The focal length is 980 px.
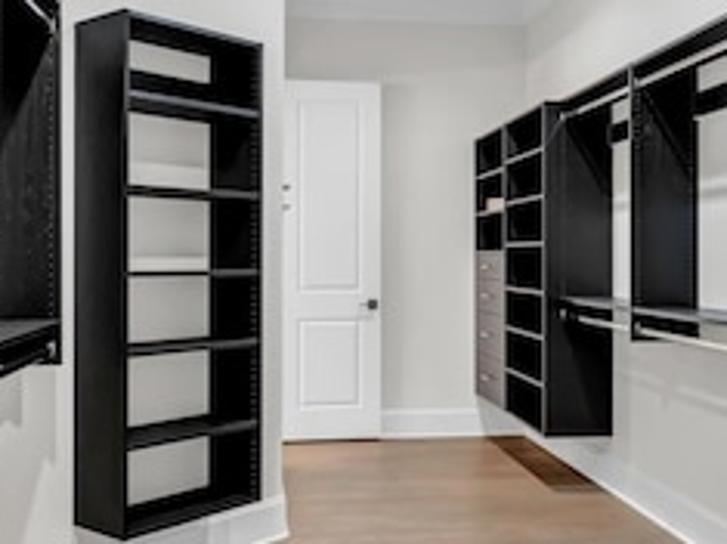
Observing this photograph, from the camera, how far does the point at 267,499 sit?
4099 millimetres

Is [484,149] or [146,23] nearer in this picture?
[146,23]

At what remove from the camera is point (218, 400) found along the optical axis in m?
3.89

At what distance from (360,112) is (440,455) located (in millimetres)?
2219

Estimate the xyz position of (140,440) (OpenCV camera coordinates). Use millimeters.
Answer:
(-759, 574, 3361)

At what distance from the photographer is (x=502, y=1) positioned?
6472 mm

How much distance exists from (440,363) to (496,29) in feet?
7.56

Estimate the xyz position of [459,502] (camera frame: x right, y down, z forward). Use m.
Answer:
(0.47, 1.12, 4.79)

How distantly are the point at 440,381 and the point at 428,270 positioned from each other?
0.75m

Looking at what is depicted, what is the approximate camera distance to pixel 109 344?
329 cm

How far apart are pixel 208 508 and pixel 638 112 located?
2325 mm

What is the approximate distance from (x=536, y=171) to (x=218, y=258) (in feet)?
7.21

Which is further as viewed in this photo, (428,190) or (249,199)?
(428,190)

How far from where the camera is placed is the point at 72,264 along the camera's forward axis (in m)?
3.38

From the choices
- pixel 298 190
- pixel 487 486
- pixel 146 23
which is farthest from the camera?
pixel 298 190

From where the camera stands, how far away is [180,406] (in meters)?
3.78

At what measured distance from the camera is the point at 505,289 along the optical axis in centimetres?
576

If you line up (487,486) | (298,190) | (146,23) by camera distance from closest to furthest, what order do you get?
(146,23), (487,486), (298,190)

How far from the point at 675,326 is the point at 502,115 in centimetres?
315

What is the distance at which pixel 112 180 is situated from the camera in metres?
3.27

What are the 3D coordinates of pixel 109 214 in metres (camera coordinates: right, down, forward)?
(-0.84, -0.19, 3.28)

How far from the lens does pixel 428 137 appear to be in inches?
259

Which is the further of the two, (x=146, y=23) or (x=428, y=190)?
(x=428, y=190)
